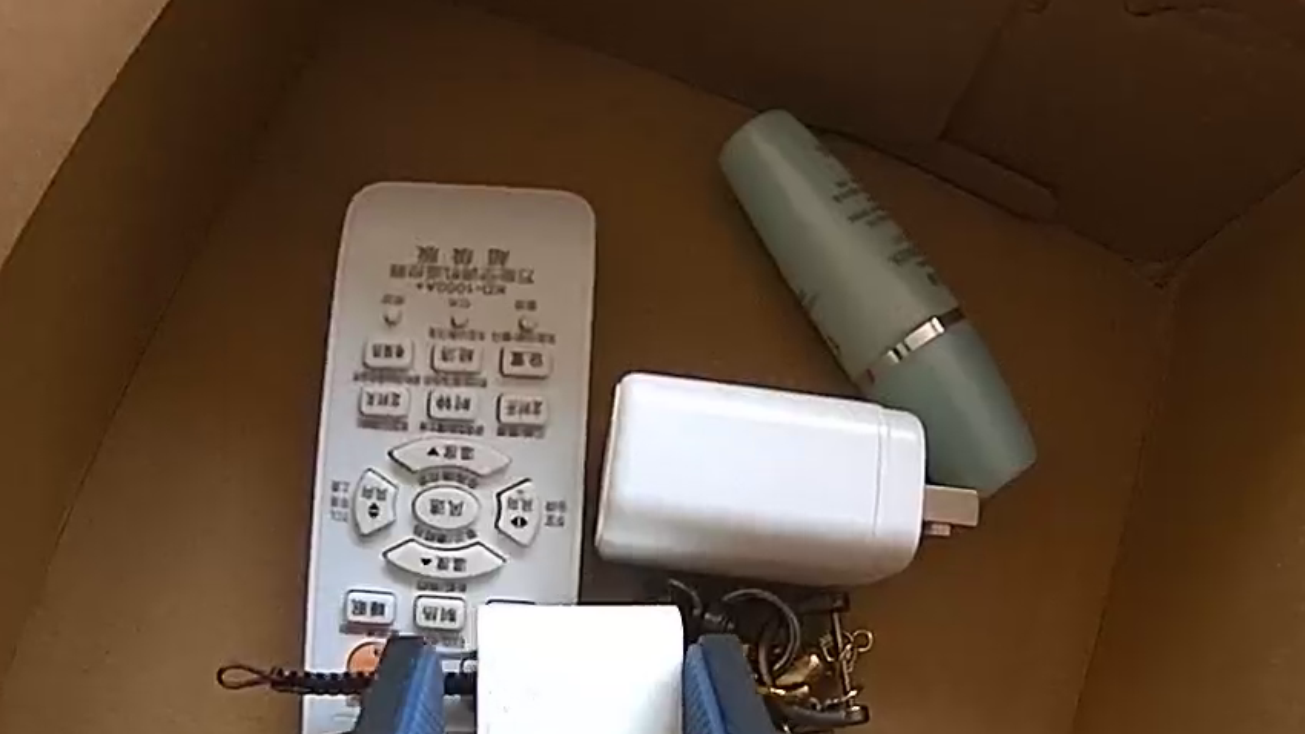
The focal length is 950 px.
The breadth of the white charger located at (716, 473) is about 30 mm.
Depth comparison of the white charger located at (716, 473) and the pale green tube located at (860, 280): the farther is the pale green tube.
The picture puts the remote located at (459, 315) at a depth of 164 mm.
